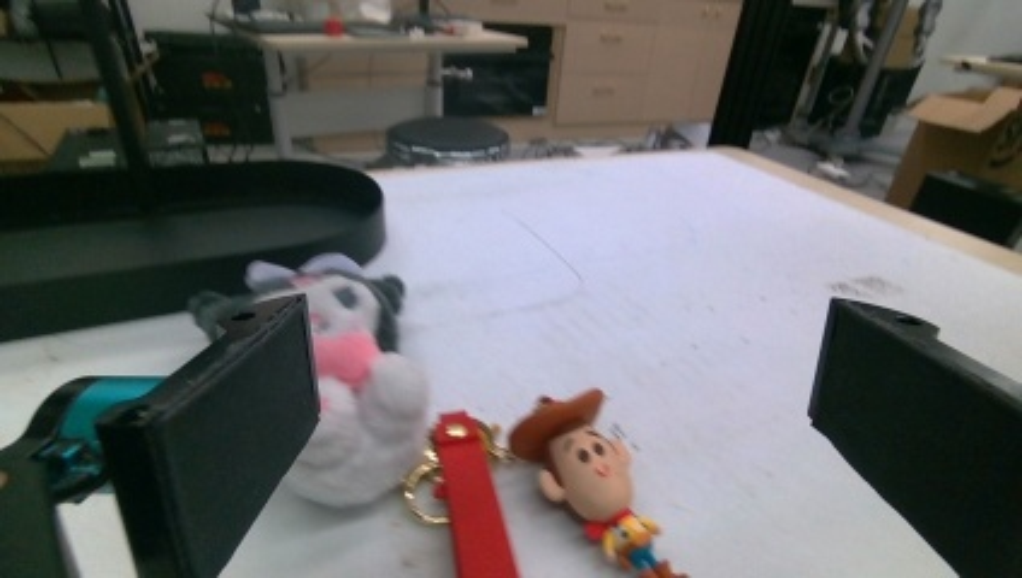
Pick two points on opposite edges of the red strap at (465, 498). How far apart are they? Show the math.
Real span ≈ 1.6 cm
Opposite edges: (446, 502), (494, 493)
Span in pixels = sqrt((494 - 446)^2 + (502 - 493)^2) = 49 px
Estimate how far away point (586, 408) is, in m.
0.19
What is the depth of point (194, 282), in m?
0.27
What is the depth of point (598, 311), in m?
0.30
